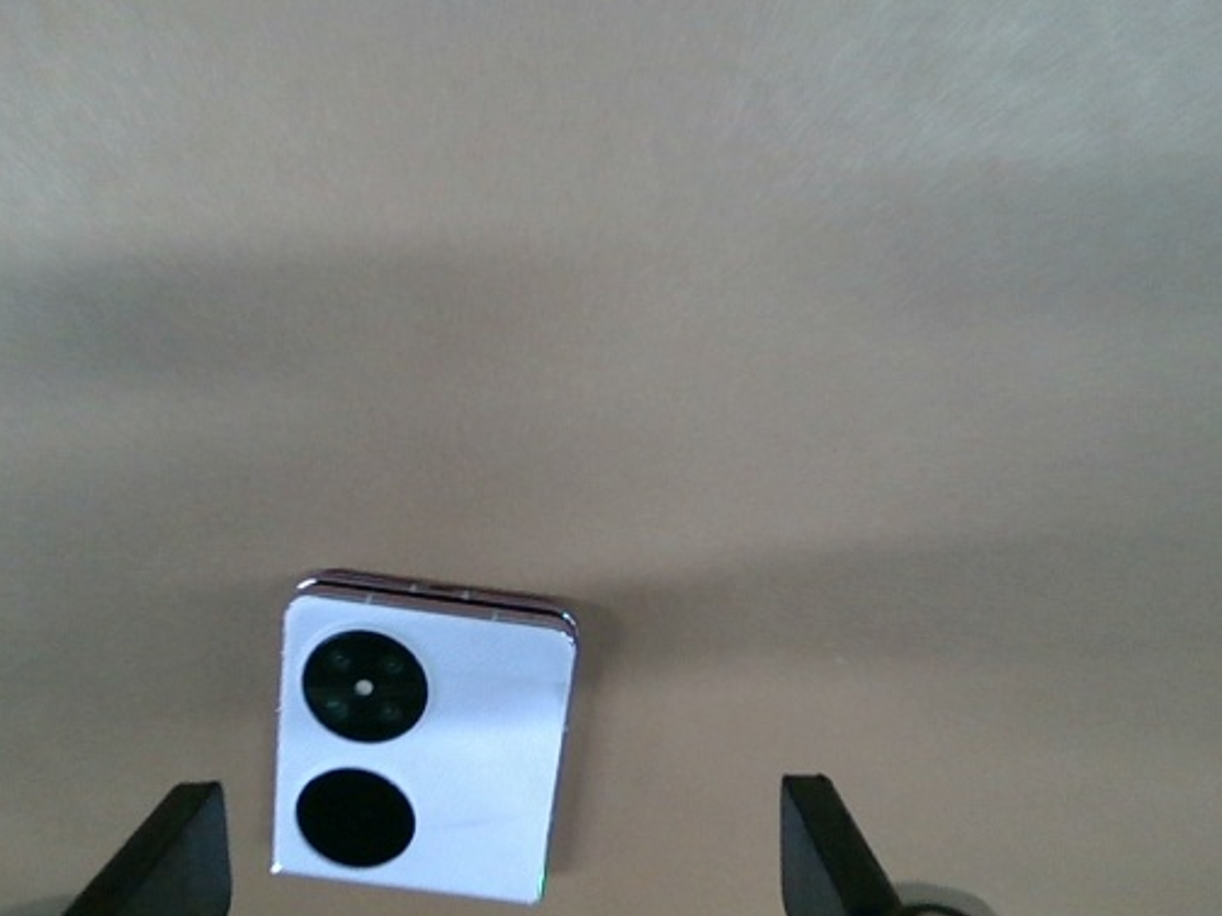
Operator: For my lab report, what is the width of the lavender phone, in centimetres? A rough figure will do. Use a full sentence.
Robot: The lavender phone is approximately 7 cm in width.
